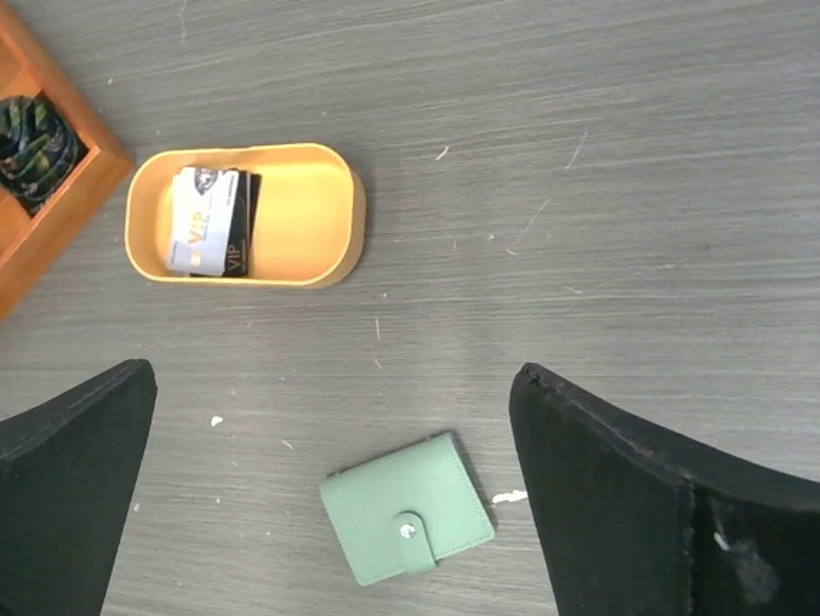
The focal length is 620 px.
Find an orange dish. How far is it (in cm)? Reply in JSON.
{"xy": [310, 215], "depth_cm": 47.6}
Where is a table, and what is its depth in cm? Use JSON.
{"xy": [670, 163], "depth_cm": 39.9}
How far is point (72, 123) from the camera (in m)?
0.504
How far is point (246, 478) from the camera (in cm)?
48.3
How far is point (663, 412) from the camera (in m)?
0.390
